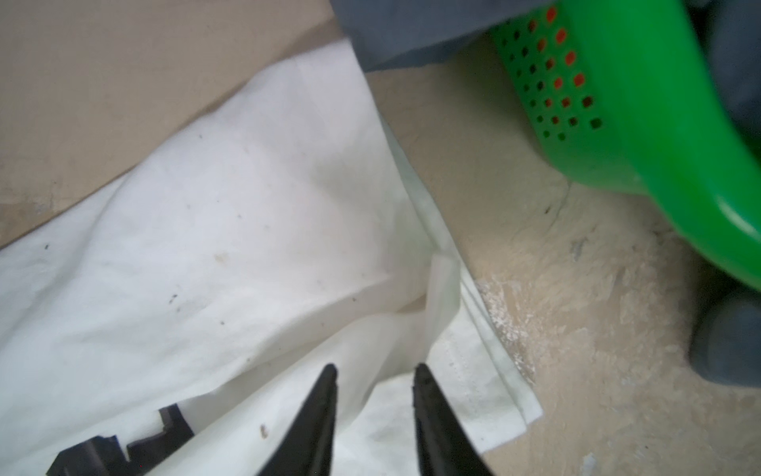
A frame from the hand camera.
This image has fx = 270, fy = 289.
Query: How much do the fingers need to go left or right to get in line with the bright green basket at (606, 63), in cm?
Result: Measured left/right from the fingertips, the bright green basket at (606, 63) sits 4.9 cm right.
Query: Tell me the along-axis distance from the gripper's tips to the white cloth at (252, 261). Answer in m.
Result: In the gripper's forward direction, the gap from the tips to the white cloth at (252, 261) measures 0.060 m.
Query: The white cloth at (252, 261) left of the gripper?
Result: Yes.
